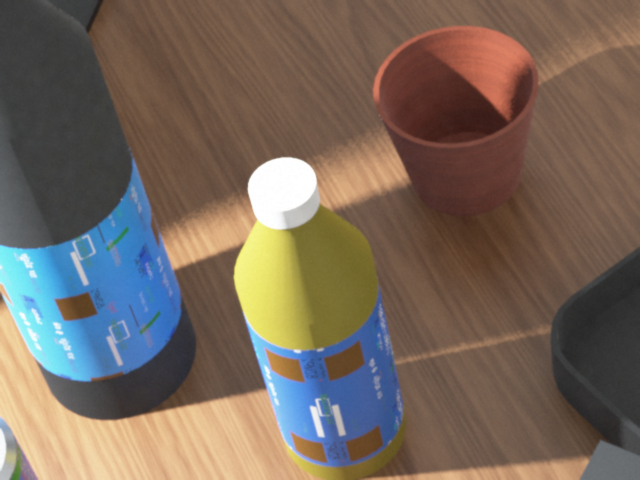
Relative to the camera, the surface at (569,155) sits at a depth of 40 in.
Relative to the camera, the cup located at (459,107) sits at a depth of 40 in.
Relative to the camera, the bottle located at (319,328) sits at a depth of 31 in.
